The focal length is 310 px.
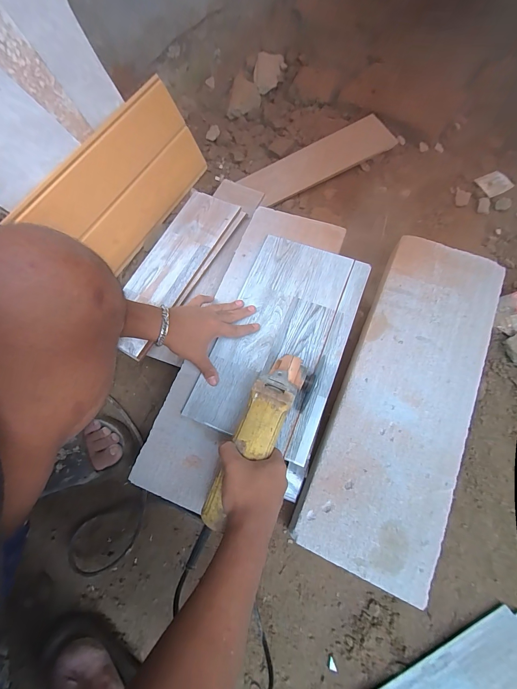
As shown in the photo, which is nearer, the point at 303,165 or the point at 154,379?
the point at 154,379

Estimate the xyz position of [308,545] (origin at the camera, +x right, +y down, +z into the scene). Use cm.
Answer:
(7.3, 29.6, 45.2)

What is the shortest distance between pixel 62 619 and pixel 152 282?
595 mm

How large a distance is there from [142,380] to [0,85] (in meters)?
0.527

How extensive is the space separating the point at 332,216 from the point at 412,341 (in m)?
0.370

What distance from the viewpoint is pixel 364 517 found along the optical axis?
0.462 meters

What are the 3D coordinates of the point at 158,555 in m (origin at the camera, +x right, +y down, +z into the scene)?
(-0.167, 0.353, 0.505)

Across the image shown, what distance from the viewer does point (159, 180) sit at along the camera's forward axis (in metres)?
0.734

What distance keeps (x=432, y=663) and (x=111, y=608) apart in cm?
48.8

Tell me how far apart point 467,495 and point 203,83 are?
114.6 centimetres

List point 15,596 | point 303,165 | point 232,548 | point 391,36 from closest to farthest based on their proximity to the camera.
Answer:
point 232,548 → point 15,596 → point 303,165 → point 391,36

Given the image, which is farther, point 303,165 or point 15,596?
point 303,165

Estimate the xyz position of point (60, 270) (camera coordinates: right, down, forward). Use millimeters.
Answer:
(-159, -59, 245)

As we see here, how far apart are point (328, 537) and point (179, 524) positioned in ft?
0.816

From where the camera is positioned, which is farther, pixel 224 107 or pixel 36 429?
pixel 224 107

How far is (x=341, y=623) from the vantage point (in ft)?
1.565

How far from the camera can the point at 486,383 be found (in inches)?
23.95

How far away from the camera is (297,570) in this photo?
1.648ft

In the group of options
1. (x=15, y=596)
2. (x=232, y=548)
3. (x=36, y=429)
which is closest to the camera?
(x=36, y=429)

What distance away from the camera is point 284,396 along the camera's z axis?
1.477ft

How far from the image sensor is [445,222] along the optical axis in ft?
2.441

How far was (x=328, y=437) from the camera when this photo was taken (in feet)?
1.657

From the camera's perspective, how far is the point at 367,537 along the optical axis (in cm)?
45.5
